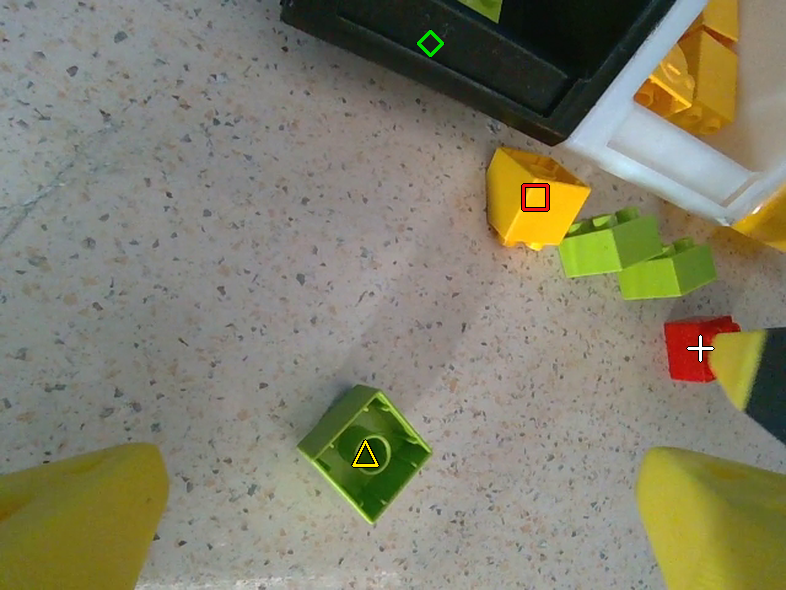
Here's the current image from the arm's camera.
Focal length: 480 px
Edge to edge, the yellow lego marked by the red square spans 1.6 inches.
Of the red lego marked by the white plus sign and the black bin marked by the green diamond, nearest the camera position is the black bin.
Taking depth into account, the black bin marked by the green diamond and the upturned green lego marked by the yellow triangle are 5.6 inches apart.
